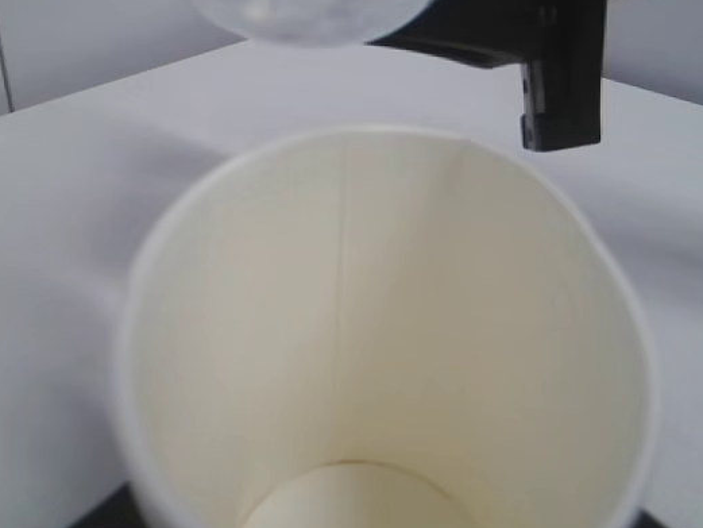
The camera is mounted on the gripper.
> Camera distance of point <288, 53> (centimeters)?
Around 53.9 centimeters.
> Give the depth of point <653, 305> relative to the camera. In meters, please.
Its depth is about 0.301 meters.
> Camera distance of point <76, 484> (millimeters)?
Looks like 192 millimeters.
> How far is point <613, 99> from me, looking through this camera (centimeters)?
54.8 centimeters, roughly.
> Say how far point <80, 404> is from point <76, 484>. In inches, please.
Best guess: 1.2 inches.
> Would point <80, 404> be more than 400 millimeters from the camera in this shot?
No.
